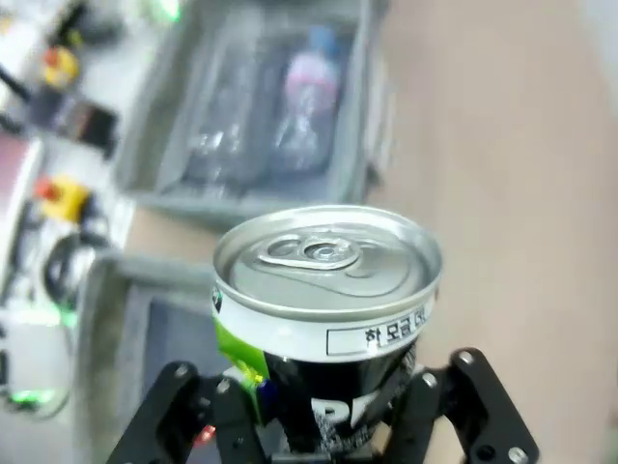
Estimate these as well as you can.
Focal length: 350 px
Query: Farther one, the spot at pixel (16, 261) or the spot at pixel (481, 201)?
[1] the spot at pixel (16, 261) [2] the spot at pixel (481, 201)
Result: 1
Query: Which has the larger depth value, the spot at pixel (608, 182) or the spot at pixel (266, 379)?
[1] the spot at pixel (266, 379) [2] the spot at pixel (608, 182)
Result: 2
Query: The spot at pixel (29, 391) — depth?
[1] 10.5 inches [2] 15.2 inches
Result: 2
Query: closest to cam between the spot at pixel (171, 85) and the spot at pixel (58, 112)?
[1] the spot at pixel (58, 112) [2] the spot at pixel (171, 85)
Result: 2
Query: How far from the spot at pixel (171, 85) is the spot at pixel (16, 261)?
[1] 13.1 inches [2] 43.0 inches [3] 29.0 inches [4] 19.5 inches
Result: 4
